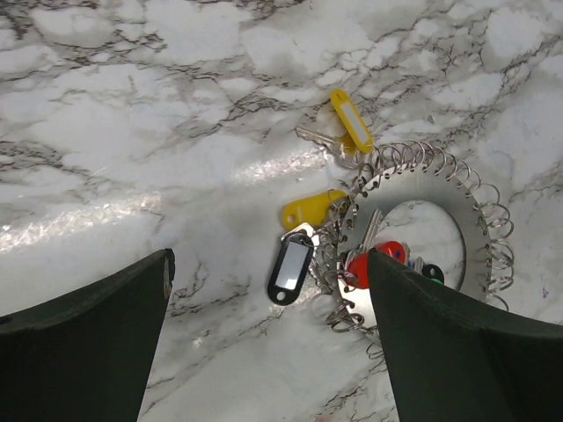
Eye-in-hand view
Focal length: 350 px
depth to the surface at [234, 136] = 21.8 cm.
closest between the surface at [262, 229] and the surface at [424, 208] = The surface at [262, 229].
the surface at [470, 322]/the surface at [273, 200] farther from lens = The surface at [273, 200].
